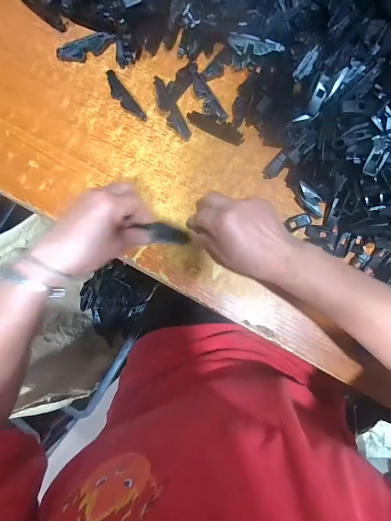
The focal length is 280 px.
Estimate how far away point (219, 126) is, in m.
0.374
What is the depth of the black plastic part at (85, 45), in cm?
38.3
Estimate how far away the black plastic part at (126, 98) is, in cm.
37.8
